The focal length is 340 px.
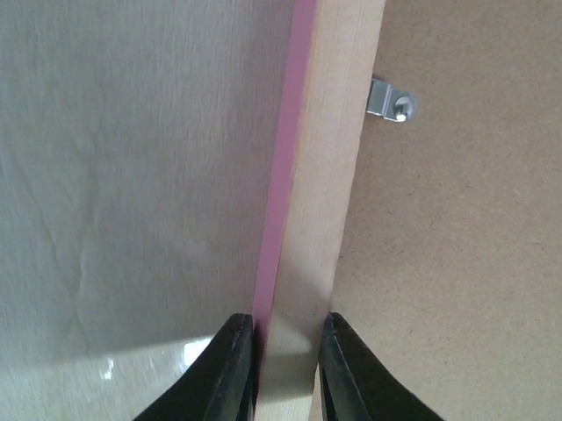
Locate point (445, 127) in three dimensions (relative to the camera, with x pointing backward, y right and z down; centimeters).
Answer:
(-10.5, 5.1, -2.6)

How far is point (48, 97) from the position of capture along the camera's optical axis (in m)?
0.077

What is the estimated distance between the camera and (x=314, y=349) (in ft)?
0.290

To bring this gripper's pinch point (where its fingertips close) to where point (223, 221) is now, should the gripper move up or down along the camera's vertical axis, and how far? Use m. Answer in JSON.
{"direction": "up", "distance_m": 0.031}

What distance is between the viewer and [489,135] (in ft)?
0.362

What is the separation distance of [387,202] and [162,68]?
0.238ft

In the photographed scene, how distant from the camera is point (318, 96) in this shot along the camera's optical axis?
0.242 feet

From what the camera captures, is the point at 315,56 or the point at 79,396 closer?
the point at 315,56

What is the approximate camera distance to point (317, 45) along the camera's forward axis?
7.1cm

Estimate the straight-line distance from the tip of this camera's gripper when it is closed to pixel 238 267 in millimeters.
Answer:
23

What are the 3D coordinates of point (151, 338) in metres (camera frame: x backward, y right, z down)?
(-0.096, -0.037, 0.036)

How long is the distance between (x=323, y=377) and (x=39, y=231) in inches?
3.10

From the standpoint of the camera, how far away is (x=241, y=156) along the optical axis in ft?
0.296

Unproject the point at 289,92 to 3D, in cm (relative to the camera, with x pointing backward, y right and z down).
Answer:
(-8.3, 0.2, -2.9)

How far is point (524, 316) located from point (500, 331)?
1.2 cm

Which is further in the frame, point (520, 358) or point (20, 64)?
point (520, 358)

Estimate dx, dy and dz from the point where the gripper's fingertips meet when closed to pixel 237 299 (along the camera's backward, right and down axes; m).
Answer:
(-0.004, -0.014, -0.008)

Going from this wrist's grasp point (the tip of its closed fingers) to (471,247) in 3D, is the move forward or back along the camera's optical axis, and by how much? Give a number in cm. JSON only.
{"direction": "forward", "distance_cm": 2.1}

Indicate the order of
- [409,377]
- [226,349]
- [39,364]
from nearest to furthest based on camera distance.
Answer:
[226,349] → [39,364] → [409,377]

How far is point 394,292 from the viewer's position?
112mm

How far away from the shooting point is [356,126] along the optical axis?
79 millimetres

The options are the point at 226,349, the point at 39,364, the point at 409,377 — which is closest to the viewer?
the point at 226,349

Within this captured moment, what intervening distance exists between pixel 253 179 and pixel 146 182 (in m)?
0.027

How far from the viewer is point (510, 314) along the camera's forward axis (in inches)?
5.06

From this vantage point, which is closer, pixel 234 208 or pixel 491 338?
pixel 234 208
